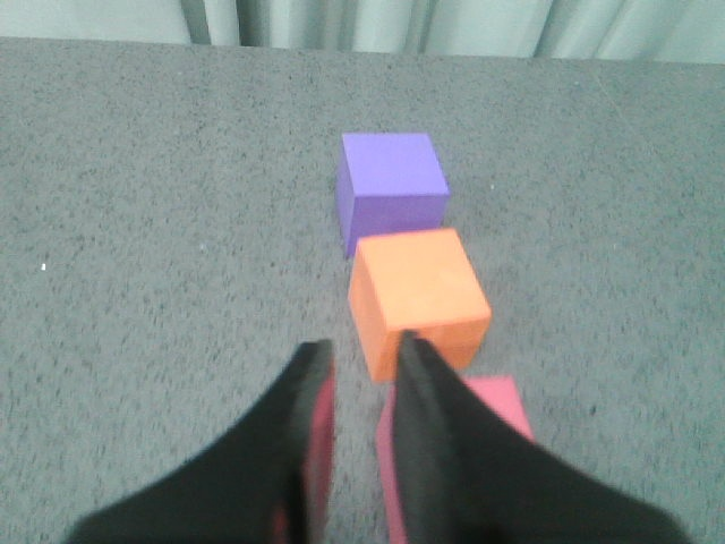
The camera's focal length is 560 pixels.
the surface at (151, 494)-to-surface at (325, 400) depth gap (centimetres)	4.3
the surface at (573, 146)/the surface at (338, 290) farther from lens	surface at (573, 146)
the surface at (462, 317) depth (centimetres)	28.5
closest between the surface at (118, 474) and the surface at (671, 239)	surface at (118, 474)
